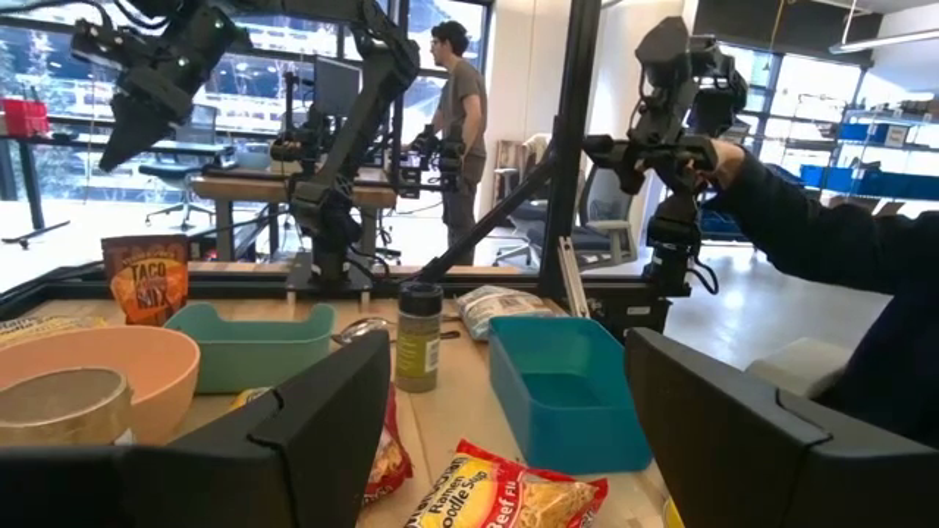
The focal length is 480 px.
> Work out how far left or right the container at (x=555, y=357) is from the claw. Roughly is fine. Tell me briefly.
For the container at (x=555, y=357): 0.08 meters right.
> How far apart are the jaw tips and the packet at (x=490, y=493)? Roughly is fine. Tell me briefly.
0.22 meters from the fingertips.
> For alignment with the peach bowl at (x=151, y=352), how should the TCP move across and up or down in its own frame? Roughly is fine. Answer in a sentence.
I'd say 0.28 meters left and 0.15 meters down.
> please estimate depth for the peach bowl
Roughly is fine. Answer in a sentence.
It's about 0.40 meters away.
> How far forward is the container at (x=555, y=357), measured from the fingertips along where the gripper points? Roughly is fine. Answer in a sentence.
I'd say 0.38 meters.
